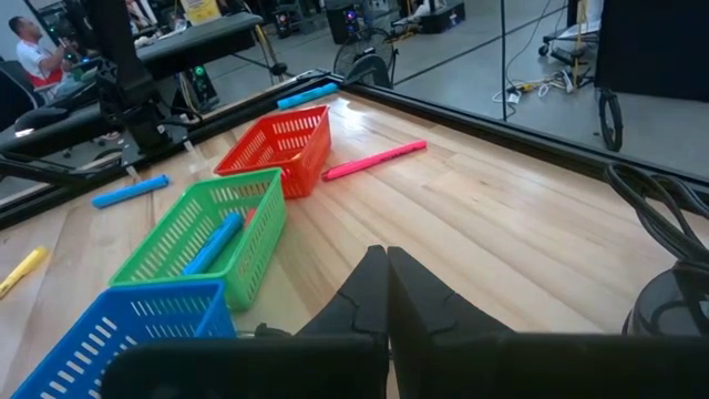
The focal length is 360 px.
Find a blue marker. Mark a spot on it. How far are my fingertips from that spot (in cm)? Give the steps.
Where the fingertips would meet: at (385, 262), depth ≈ 10.9 cm
Blue marker: at (102, 201), depth ≈ 55.5 cm
Ahead = object depth − fingertip depth = 55.5 − 10.9 = 44.6 cm
Right of the fingertips ≈ -39.9 cm
Down from the fingertips ≈ -1.9 cm
Distance = √(ahead² + right² + down²) = √(44.6² + (-39.9)² + (-1.9)²) = 59.9 cm
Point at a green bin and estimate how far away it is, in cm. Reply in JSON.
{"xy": [215, 197], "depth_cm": 40.8}
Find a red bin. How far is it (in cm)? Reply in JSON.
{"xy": [284, 143], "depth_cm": 53.6}
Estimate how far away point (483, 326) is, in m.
0.060
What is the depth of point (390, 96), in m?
0.594
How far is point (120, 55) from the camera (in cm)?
56.2
